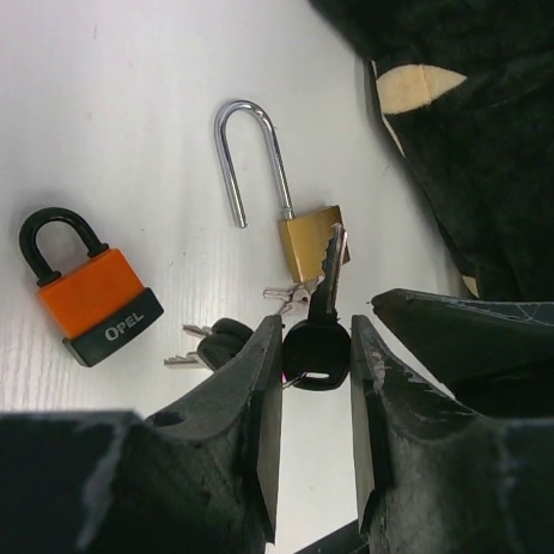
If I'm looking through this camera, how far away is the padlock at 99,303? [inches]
I'd say 8.5 in.
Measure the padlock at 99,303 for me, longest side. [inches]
I'd say 2.9 in.
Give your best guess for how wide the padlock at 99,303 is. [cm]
Just about 4.0 cm.
